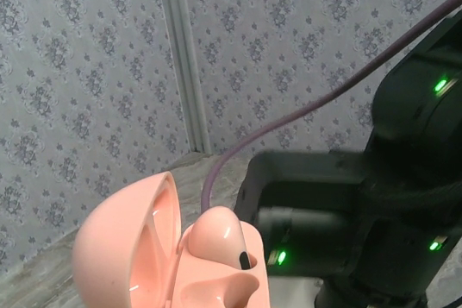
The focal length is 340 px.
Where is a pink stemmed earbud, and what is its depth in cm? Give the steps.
Position in the image: (215, 238)
Edge pixels: (191, 226), (244, 241)
Span in the image = √((244 − 191)² + (241 − 226)²) = 55 px
Physical span ≈ 1.3 cm
Distance from the camera = focal length × physical span ÷ span in the image = 340 × 1.3 ÷ 55 = 8.0 cm
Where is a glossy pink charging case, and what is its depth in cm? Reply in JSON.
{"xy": [140, 282], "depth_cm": 6.6}
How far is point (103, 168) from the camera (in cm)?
70.4
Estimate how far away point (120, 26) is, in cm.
67.4
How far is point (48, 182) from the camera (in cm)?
60.9
